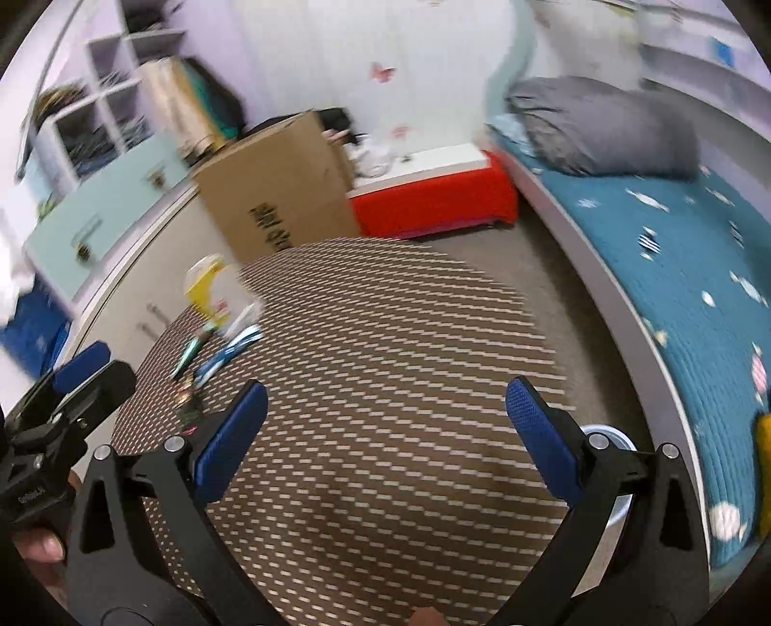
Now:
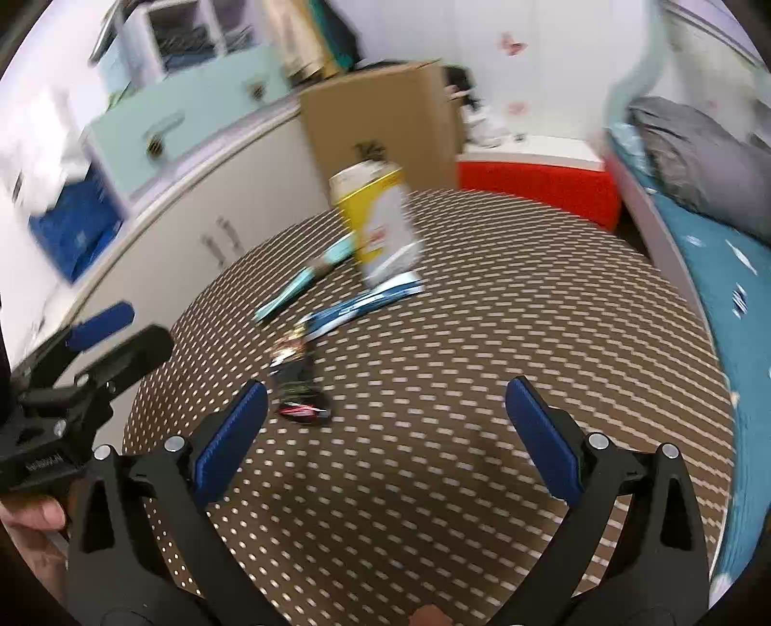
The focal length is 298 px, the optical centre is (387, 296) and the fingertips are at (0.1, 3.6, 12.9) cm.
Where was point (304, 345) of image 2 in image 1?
[194, 391]
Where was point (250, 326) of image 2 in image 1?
[168, 385]
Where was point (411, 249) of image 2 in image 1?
[253, 307]
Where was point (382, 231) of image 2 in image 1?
[224, 302]
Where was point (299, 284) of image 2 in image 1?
[192, 349]
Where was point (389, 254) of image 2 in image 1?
[237, 315]
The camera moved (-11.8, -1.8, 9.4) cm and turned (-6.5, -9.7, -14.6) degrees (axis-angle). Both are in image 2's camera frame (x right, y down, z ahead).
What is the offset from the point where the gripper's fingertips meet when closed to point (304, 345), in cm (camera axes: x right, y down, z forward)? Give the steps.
Same point in image 1: (194, 391)
Lens distortion: too large to triangulate
Depth by eye ≈ 21.5 cm
Right of the camera ≈ -6.2 cm
Down from the camera ≈ 3.6 cm
From the fingertips = (right, down, depth) − fingertips = (-6.2, 3.6, 21.5) − (0.1, 3.6, 12.9) = (-6.3, 0.0, 8.6) cm
Would the fingertips close on that exact spot? no
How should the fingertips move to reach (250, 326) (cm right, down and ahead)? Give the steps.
Same point in image 1: (168, 385)
Lens distortion: too large to triangulate
Depth by eye ≈ 26.0 cm
Right of the camera ≈ -13.0 cm
Down from the camera ≈ 2.8 cm
From the fingertips = (right, down, depth) − fingertips = (-13.0, 2.8, 26.0) − (0.1, 3.6, 12.9) = (-13.1, -0.8, 13.1) cm
Would the fingertips close on that exact spot? no
